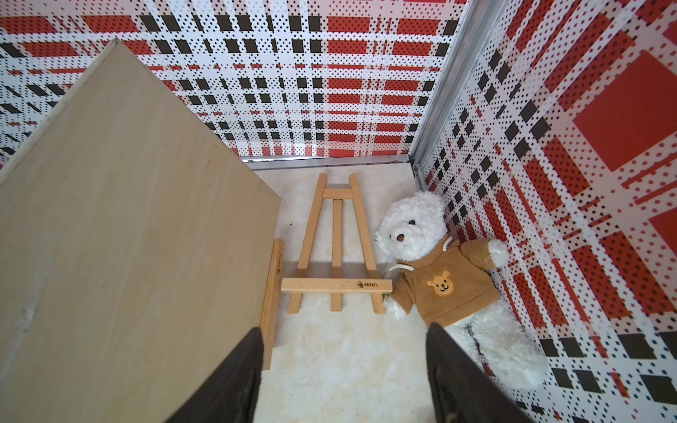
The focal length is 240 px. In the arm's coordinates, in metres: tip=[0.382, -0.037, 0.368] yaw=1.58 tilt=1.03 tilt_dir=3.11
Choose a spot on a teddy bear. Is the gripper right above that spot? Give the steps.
Teddy bear: at (445, 284)
Where the gripper would land: (326, 363)
Error right in the picture ~ 0.185 m
Error up in the picture ~ 0.103 m
Picture right, in the arm's axes = (cos(yaw), sin(yaw)) = (cos(1.58), sin(1.58)) = (-0.009, 1.000)
Picture up, in the arm's axes = (-sin(yaw), cos(yaw)) = (-1.000, -0.009)
Move = error right * picture right + error up * picture up = 0.185 * (-0.009, 1.000) + 0.103 * (-1.000, -0.009) = (-0.105, 0.184) m
Goal = tip + move = (0.382, -0.037) + (-0.105, 0.184) = (0.277, 0.147) m
Distance to move = sqrt((-0.105)**2 + 0.184**2) = 0.212 m
Lined up (within 0.02 m)? 0.212 >= 0.02, so no
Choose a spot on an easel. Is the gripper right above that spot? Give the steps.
Easel: at (335, 285)
Where the gripper would land: (326, 363)
Error right in the picture ~ 0.009 m
Error up in the picture ~ 0.107 m
Picture right, in the arm's axes = (cos(yaw), sin(yaw)) = (cos(1.58), sin(1.58)) = (-0.009, 1.000)
Picture up, in the arm's axes = (-sin(yaw), cos(yaw)) = (-1.000, -0.009)
Move = error right * picture right + error up * picture up = 0.009 * (-0.009, 1.000) + 0.107 * (-1.000, -0.009) = (-0.107, 0.008) m
Goal = tip + move = (0.382, -0.037) + (-0.107, 0.008) = (0.275, -0.029) m
Distance to move = sqrt((-0.107)**2 + 0.008**2) = 0.107 m
Lined up (within 0.02 m)? 0.107 >= 0.02, so no
